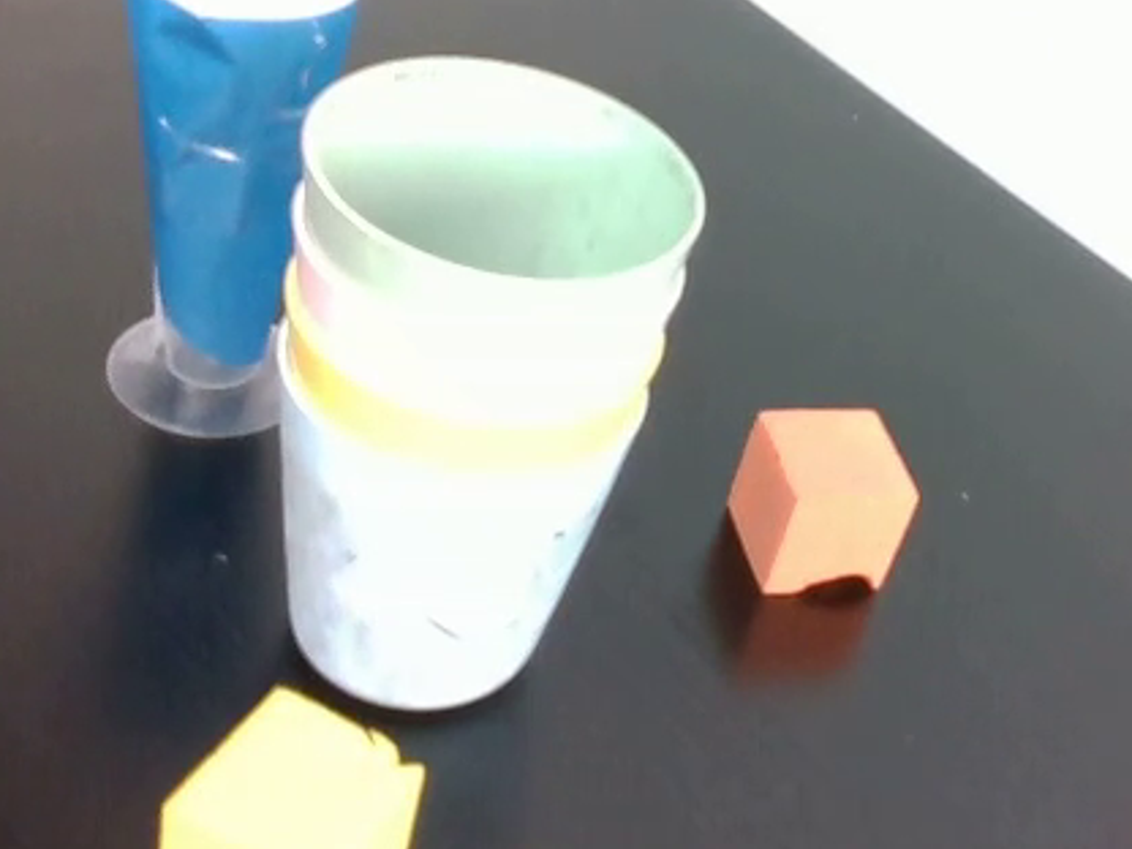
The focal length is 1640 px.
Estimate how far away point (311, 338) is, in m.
0.325
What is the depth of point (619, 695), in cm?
40.2
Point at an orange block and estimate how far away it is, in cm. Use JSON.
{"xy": [825, 496], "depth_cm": 43.1}
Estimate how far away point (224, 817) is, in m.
0.310
